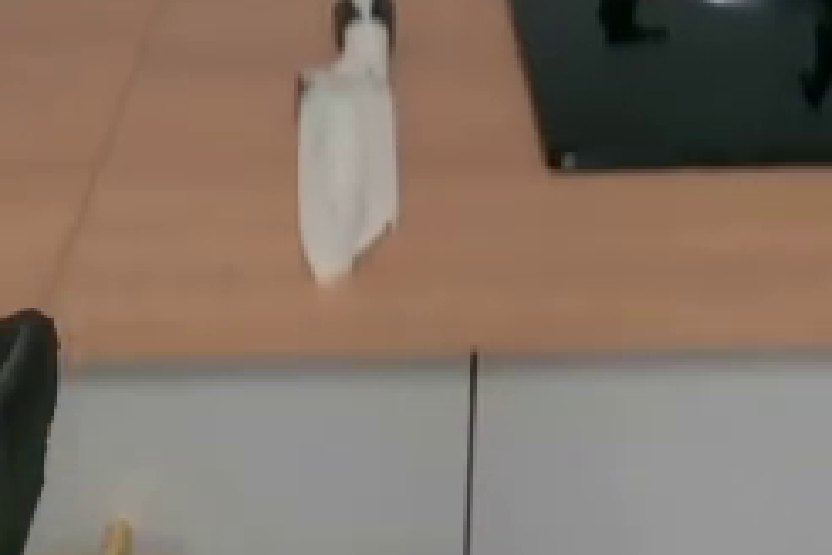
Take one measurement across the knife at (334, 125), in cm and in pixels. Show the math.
Real size ≈ 4.3 cm
Opposite edges: (295, 125), (397, 125)
Size in the image = 397 - 295 = 102 px
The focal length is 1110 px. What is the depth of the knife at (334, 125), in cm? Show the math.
Distance from the camera = focal length * real size / size in the image = 1110 * 4.3 / 102 = 46.8 cm
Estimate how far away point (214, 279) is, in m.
0.409
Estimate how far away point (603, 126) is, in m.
0.486
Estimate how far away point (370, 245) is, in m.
0.416
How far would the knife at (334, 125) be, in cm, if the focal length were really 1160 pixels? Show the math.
Distance from the camera = focal length * real size / size in the image = 1160 * 4.3 / 102 = 48.9 cm
